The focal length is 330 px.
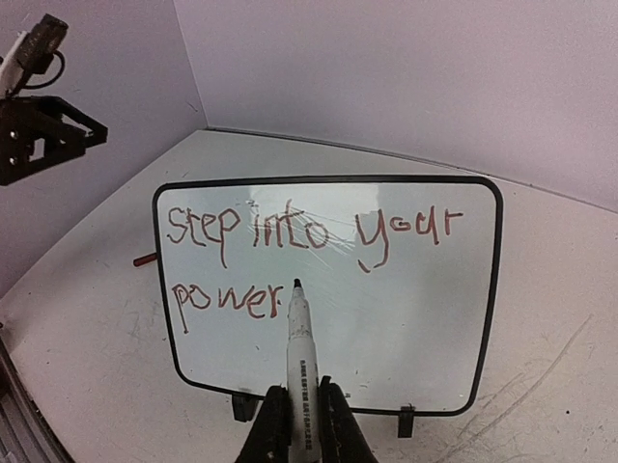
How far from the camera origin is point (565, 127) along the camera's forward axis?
1.405 feet

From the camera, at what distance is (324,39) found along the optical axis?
1.874 feet

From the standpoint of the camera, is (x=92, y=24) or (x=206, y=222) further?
(x=92, y=24)

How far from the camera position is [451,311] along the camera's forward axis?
237 mm

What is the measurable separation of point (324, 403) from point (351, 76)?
0.635 m

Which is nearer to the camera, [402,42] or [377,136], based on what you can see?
[402,42]

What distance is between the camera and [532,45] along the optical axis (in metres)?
0.381

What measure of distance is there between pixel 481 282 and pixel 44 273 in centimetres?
71.0

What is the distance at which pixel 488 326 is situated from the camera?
23.1 centimetres

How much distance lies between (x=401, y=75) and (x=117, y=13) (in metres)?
0.641

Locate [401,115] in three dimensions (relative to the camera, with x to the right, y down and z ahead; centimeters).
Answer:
(19.8, -22.4, 59.8)

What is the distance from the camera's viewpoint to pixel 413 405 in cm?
26.1

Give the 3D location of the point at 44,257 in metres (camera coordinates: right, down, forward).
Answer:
(-0.540, 0.056, 0.559)

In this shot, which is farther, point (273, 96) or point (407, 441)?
point (273, 96)

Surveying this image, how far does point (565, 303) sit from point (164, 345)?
1.730ft

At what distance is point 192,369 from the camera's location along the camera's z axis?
313 mm

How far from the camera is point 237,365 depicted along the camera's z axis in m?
0.297

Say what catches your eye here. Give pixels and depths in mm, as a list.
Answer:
- white marker (300, 347): 102 mm
